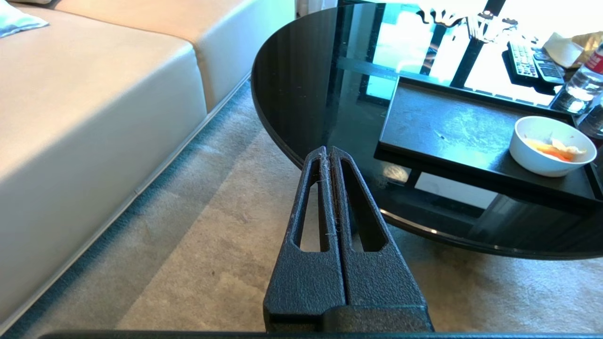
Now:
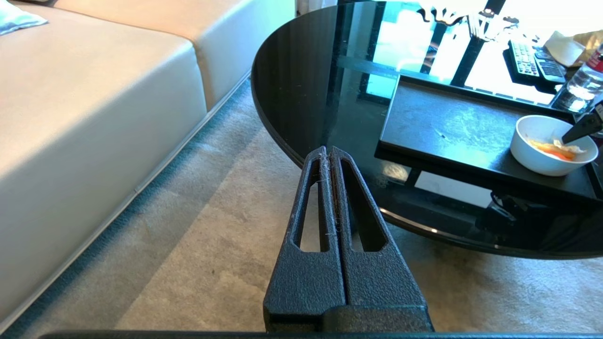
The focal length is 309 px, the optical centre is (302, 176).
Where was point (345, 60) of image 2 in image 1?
[344, 62]
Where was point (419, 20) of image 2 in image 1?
[418, 22]
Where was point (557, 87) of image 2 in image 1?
[555, 88]
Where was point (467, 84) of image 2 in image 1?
[467, 85]
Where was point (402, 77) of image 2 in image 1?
[401, 78]
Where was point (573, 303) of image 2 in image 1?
[573, 304]
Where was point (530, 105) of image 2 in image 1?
[529, 106]
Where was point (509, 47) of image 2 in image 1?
[508, 48]
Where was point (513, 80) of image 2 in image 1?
[512, 81]
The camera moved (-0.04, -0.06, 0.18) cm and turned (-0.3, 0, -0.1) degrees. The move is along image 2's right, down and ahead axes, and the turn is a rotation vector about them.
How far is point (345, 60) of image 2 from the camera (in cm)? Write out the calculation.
Same point in image 1: (344, 62)
Lens distortion: small
With the camera's turn undone = (344, 62) rotated by (0.3, 0, 0.1) degrees = (344, 60)
Disparity in x = 344 - 345 = -1 px, too small to triangulate
Estimated depth ≈ 75.7 cm
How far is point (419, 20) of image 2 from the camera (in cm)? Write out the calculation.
Same point in image 1: (418, 22)
Lens distortion: small
With the camera's turn undone = (418, 22) rotated by (0.3, 0, 0.1) degrees = (419, 20)
Disparity in x = 419 - 419 = 0 px, too small to triangulate
Estimated depth ≈ 96.4 cm
